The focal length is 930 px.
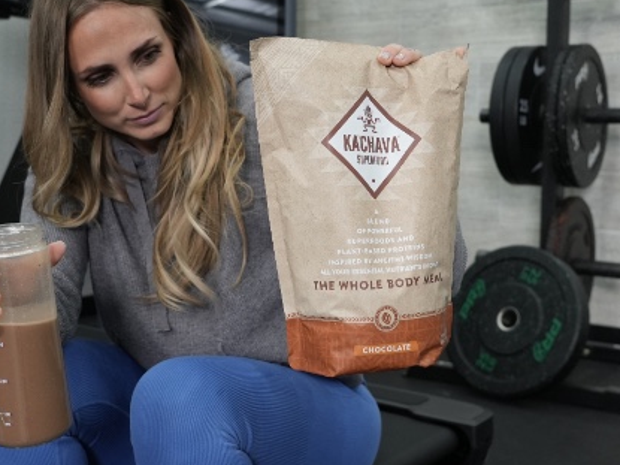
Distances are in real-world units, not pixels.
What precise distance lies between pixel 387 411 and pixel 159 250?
2.29ft

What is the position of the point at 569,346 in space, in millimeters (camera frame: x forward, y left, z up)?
(2368, -649, -283)

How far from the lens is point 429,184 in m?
1.07

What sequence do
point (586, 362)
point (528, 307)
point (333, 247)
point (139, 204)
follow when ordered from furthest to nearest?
point (586, 362), point (528, 307), point (139, 204), point (333, 247)

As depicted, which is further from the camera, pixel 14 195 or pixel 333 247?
pixel 14 195

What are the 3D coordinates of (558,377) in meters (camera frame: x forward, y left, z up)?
(2.38, -0.62, -0.36)

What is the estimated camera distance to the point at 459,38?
127 inches

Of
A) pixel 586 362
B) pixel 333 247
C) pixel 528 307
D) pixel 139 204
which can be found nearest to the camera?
pixel 333 247

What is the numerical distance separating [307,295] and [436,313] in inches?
6.2

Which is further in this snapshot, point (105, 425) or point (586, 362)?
point (586, 362)

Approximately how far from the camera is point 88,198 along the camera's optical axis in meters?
1.22

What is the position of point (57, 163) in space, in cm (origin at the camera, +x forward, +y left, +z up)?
(120, 33, 9)

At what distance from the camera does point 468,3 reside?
3.18m

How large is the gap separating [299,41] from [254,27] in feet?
7.02

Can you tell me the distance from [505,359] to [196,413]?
1.57m

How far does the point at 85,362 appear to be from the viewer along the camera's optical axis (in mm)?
1253

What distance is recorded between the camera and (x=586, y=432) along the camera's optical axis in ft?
7.59

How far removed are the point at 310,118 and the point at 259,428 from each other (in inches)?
14.4

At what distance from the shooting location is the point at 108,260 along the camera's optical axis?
126cm

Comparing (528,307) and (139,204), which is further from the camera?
(528,307)

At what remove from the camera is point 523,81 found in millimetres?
2614

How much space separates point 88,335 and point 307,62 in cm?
118

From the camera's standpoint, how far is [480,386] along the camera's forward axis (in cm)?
251
